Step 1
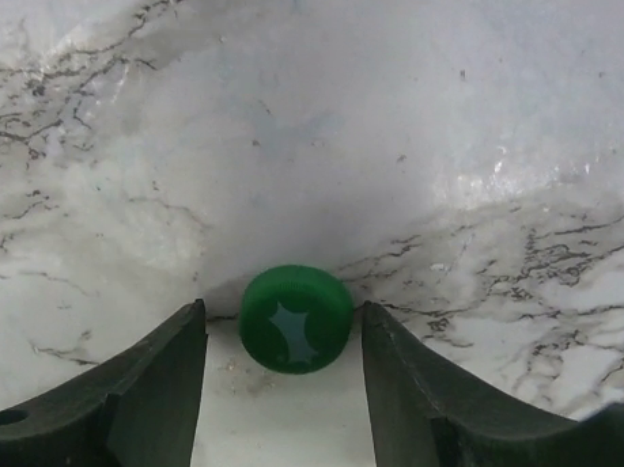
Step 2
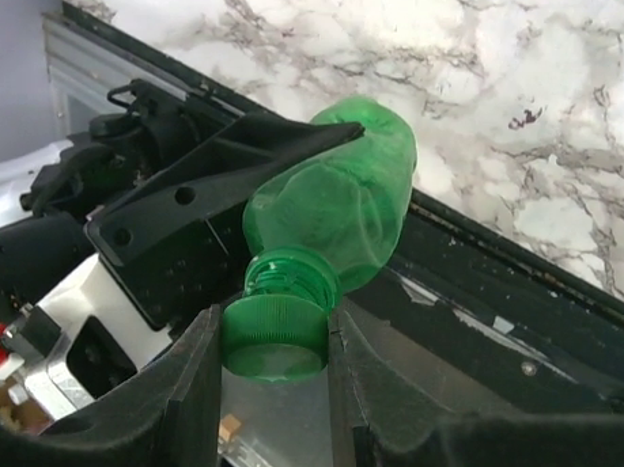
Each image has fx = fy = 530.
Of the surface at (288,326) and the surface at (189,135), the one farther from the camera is the surface at (189,135).
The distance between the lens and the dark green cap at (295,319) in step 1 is 144 mm.
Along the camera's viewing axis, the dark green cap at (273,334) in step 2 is 129 mm out.
